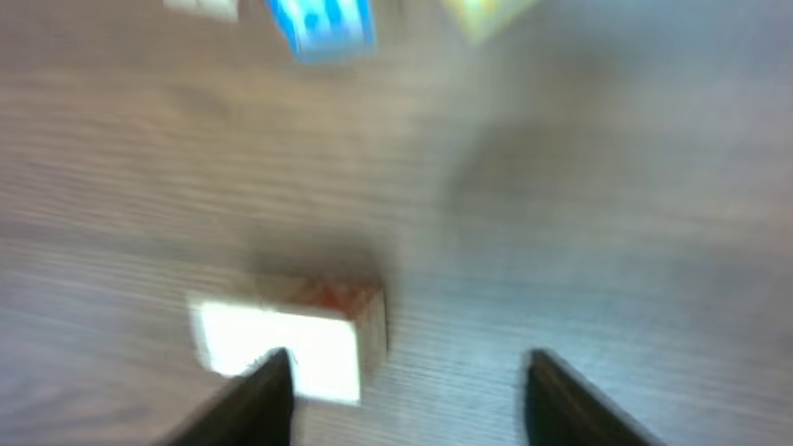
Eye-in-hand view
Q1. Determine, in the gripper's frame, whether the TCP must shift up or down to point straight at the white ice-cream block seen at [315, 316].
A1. down

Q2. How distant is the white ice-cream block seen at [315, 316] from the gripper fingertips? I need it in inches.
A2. 3.2

